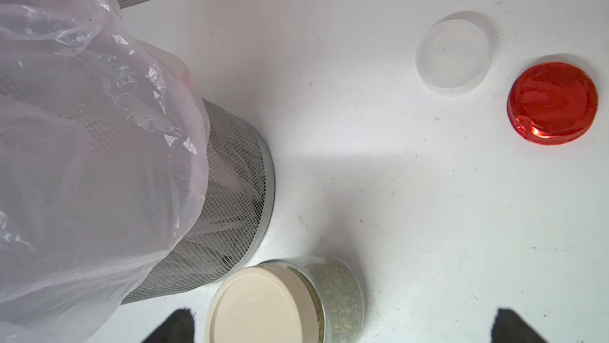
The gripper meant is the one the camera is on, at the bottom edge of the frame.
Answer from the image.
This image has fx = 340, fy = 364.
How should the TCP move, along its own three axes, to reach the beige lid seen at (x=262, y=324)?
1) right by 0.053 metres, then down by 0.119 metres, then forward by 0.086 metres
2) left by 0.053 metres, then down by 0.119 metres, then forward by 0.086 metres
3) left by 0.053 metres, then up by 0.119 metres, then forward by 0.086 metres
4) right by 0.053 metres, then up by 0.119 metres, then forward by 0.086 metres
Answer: 2
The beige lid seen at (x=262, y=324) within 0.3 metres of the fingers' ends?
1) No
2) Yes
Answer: 2
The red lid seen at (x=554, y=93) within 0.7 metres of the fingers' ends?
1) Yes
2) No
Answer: 1
